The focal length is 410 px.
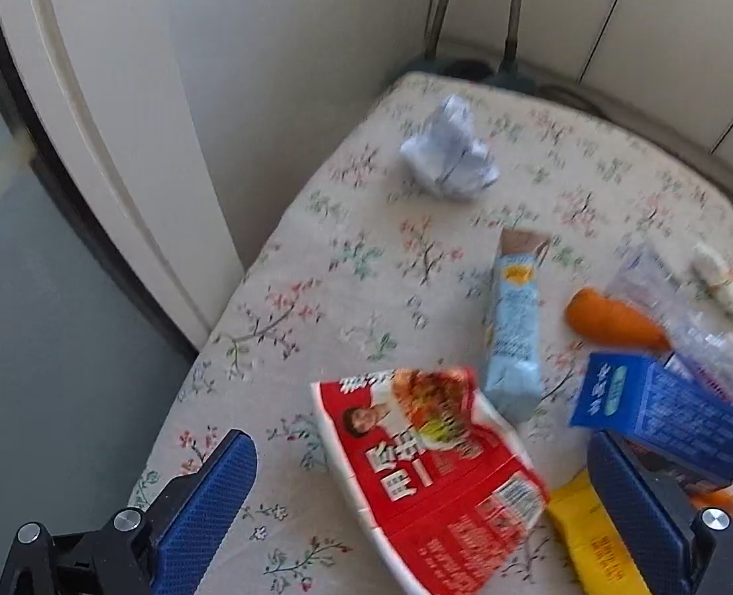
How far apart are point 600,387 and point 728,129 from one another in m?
0.962

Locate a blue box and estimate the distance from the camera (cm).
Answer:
[664, 412], 19.2 cm

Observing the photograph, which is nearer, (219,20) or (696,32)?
(219,20)

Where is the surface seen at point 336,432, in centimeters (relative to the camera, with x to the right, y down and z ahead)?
(-1.6, 6.8, 20.0)

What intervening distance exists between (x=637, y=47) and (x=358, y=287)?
877 millimetres

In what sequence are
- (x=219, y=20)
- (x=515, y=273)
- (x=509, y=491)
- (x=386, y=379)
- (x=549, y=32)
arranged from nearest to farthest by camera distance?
(x=509, y=491)
(x=386, y=379)
(x=515, y=273)
(x=219, y=20)
(x=549, y=32)

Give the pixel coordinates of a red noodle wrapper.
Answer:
(439, 484)

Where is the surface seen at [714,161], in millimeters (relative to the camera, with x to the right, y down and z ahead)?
(887, -383, 735)

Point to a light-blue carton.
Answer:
(513,340)

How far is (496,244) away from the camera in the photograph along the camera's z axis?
31.3cm

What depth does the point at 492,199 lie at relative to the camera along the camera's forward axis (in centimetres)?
33.4

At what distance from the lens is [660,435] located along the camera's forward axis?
18.6cm

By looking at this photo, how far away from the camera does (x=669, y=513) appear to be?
0.185ft

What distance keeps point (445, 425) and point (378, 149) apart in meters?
0.267

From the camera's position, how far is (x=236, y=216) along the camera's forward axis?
1.571 feet

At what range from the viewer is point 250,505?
0.221m

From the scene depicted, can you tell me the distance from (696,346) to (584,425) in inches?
5.10

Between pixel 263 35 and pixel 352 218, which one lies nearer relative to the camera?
pixel 352 218

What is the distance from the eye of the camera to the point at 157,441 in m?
0.238

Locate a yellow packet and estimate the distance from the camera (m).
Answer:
(604,559), 0.185 m

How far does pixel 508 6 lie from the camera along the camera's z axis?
70.3cm
